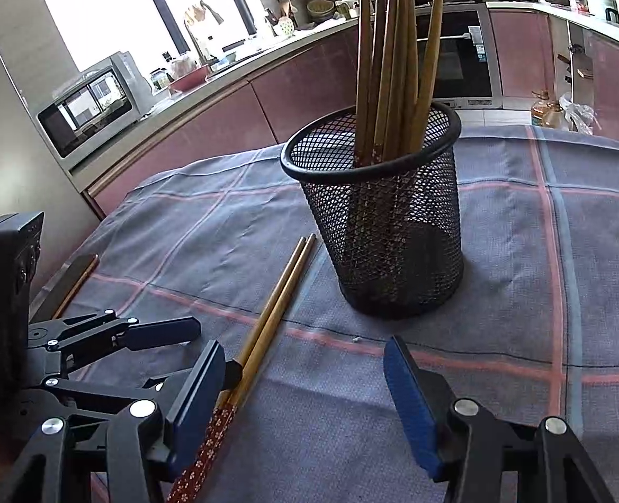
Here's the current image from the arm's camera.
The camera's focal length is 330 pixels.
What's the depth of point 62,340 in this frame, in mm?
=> 153mm.
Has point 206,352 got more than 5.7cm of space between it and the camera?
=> Yes.
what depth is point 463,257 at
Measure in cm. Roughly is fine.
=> 19cm.
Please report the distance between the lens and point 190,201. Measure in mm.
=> 401mm.
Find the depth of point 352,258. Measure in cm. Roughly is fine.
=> 16cm.
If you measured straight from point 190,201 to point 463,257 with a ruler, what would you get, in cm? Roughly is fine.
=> 34cm.
